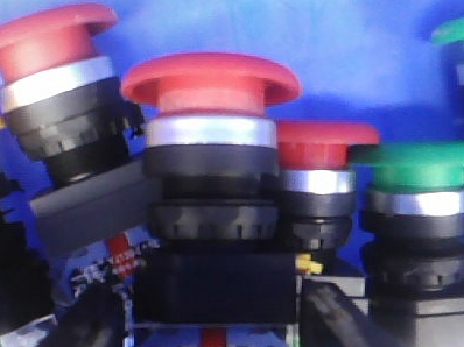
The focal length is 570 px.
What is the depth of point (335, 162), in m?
0.14
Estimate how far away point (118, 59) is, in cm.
16.0
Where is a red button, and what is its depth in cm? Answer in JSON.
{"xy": [48, 39], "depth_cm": 12.8}
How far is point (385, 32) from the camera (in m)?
0.17
